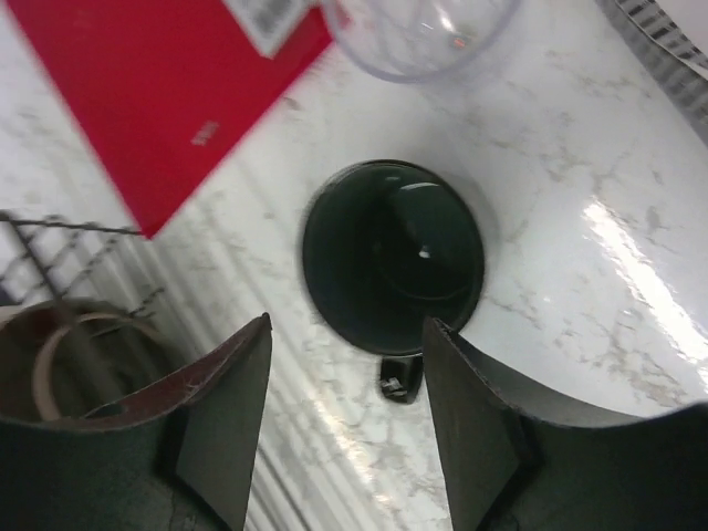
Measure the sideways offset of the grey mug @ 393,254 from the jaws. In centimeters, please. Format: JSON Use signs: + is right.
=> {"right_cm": 2.9}
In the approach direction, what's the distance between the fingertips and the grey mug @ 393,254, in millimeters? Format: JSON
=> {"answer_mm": 108}
